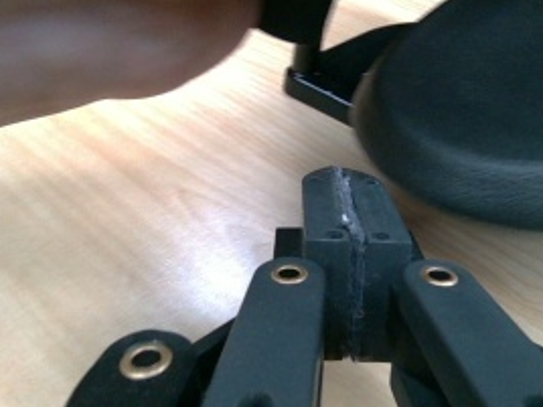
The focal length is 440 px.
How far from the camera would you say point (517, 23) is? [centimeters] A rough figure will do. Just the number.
12

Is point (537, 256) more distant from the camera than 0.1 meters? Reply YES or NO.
YES

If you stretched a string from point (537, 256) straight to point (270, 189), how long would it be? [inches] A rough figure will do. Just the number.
5

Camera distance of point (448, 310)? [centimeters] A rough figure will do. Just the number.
6

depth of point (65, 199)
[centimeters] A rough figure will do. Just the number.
19

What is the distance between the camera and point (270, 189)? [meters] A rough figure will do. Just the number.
0.21

